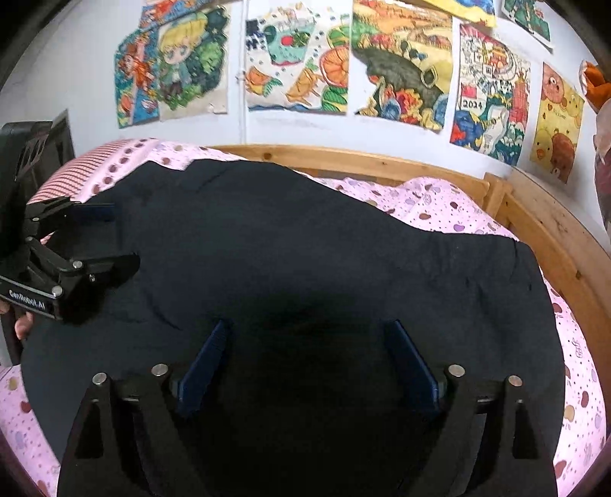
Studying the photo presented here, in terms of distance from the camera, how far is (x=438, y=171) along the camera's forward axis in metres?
0.467

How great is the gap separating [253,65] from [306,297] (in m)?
0.600

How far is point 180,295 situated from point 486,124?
0.712 meters

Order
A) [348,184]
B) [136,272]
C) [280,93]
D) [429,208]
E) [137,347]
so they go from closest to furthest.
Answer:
1. [137,347]
2. [136,272]
3. [429,208]
4. [348,184]
5. [280,93]

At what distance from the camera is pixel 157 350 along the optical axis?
100 mm

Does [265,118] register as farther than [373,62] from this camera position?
Yes

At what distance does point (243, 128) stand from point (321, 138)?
0.210 meters

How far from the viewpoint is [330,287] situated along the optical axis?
0.420 feet

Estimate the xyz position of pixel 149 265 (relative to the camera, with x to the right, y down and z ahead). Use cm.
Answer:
(-10.2, 0.3, 12.9)

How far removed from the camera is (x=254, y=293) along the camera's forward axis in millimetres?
123

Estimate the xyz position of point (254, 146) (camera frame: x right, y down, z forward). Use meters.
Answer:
(-0.128, -0.277, 0.519)

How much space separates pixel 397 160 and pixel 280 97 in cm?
32.2

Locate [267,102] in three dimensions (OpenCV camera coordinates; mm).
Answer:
(-99, -394, 490)

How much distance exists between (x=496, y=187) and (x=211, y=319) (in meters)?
0.648

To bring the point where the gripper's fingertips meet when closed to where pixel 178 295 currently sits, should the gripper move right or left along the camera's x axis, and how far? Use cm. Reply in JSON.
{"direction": "left", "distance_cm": 7.5}

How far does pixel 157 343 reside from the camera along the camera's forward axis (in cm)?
10.3

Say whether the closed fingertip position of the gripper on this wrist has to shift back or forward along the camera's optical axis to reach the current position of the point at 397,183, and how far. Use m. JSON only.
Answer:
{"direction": "forward", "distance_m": 0.375}

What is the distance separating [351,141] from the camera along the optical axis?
0.524 meters

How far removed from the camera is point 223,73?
442mm

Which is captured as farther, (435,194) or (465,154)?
(465,154)

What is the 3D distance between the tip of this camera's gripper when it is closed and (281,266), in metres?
0.036

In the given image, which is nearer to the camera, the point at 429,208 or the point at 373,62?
the point at 429,208

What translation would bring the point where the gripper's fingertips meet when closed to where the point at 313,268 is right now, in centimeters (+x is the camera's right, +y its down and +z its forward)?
(0.3, -3.2, 0.2)

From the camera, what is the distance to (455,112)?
0.412 meters

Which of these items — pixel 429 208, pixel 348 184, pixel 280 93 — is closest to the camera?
pixel 429 208

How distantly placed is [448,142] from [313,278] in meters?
0.580

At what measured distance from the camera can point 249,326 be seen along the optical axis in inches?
4.57
